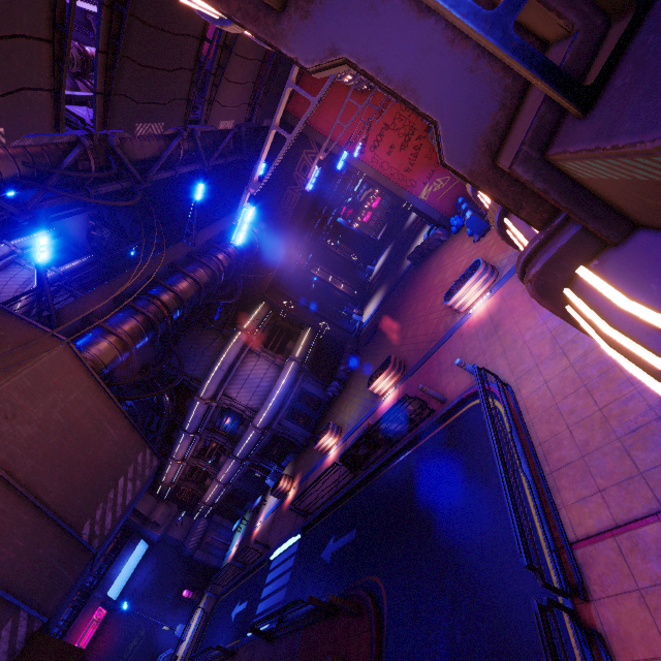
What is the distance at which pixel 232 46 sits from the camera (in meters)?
11.1

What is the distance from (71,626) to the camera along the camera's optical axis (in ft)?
86.3

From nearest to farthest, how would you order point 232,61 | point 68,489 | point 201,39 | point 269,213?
point 68,489 → point 201,39 → point 232,61 → point 269,213

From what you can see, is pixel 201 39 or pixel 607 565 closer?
pixel 607 565

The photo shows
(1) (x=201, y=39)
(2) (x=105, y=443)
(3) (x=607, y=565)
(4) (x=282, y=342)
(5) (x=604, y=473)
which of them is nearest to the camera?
(3) (x=607, y=565)

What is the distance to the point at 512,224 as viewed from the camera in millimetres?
3195

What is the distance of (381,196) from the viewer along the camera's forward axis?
229ft

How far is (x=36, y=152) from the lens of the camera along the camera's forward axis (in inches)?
359

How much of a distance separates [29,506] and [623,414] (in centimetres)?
1256

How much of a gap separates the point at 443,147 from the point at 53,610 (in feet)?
39.6

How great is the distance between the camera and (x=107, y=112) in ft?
26.8

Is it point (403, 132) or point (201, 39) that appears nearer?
point (201, 39)

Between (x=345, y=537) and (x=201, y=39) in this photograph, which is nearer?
(x=201, y=39)

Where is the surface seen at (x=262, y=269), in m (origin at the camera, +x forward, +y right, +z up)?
(27.67, -5.66, 5.15)

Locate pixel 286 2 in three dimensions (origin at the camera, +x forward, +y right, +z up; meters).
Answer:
(1.83, -0.24, 1.82)

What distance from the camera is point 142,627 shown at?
28.9 meters

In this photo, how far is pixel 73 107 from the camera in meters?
10.6

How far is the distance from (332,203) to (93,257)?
24676mm

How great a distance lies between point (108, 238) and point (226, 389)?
20.3 metres

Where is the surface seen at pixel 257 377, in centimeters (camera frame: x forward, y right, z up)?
(2520, -555, -358)

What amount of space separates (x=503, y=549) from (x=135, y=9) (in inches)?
568

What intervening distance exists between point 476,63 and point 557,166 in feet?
2.44

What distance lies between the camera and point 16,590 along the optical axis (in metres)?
7.15
